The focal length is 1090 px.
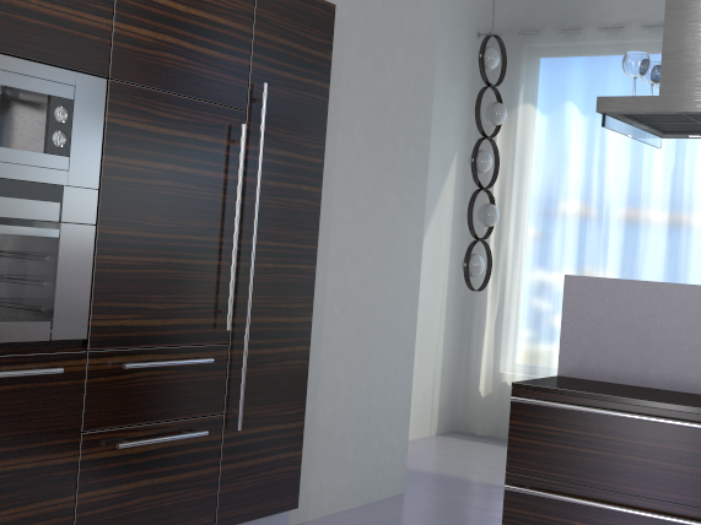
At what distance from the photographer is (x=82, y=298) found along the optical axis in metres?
3.98

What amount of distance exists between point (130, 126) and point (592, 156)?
178 inches

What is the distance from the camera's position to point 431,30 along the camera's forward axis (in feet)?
19.8

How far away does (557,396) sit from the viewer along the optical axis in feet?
14.0

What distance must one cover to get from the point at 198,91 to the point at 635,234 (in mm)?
4185

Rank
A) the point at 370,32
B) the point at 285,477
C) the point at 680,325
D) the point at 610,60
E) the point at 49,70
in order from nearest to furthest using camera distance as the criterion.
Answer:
the point at 49,70 → the point at 680,325 → the point at 285,477 → the point at 370,32 → the point at 610,60

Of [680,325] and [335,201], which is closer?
[680,325]

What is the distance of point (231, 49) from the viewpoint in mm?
4555

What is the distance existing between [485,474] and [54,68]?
13.4ft

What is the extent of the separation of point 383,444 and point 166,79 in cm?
255

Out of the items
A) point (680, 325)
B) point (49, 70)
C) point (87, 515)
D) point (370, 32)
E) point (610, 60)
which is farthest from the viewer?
point (610, 60)

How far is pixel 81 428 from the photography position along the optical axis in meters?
4.02

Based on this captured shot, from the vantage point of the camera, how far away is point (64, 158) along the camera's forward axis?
386 centimetres

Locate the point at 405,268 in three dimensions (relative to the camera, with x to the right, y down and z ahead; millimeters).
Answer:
(305, 30, 5984)

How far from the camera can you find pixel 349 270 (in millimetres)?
5520

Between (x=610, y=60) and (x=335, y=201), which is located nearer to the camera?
(x=335, y=201)

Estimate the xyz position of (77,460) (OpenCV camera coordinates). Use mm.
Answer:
(-990, 720, 4012)

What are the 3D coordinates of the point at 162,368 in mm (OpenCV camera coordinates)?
(-743, 420, 4351)

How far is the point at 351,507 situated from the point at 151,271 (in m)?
2.05

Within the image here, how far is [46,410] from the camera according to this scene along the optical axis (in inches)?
152

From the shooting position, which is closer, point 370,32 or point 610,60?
point 370,32

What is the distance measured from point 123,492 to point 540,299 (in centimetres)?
445

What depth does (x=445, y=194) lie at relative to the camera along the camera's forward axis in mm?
8078
